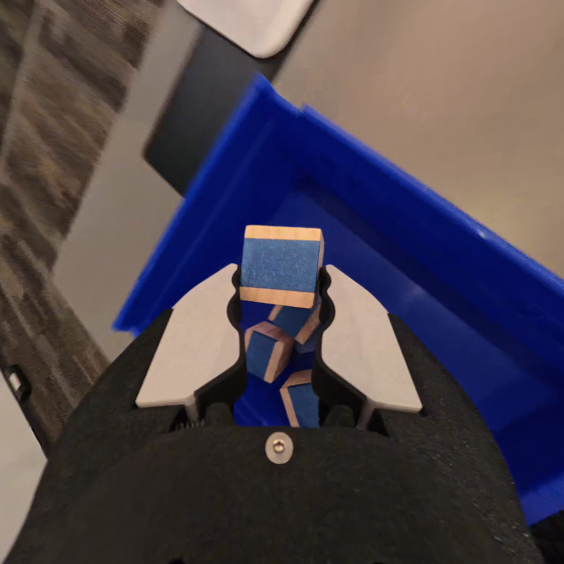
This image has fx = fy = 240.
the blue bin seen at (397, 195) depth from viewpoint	127 mm.
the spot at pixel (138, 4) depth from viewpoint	1214 mm.
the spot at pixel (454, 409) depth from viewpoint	61 mm.
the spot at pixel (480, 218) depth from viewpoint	183 mm.
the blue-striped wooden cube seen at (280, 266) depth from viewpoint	119 mm.
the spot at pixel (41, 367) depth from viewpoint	1837 mm.
